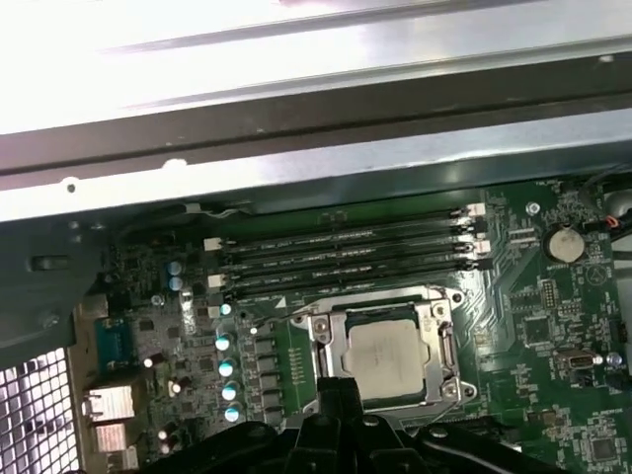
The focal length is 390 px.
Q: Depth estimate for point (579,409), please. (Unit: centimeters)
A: 22.9 cm or so.
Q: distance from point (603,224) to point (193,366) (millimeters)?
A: I'd say 249 mm.
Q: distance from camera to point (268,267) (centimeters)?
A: Somewhere near 23.1 cm.
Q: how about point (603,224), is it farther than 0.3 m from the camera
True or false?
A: false
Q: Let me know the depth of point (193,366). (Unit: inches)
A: Somewhere near 9.1 in.
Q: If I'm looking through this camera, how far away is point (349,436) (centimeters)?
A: I'd say 10.9 cm.
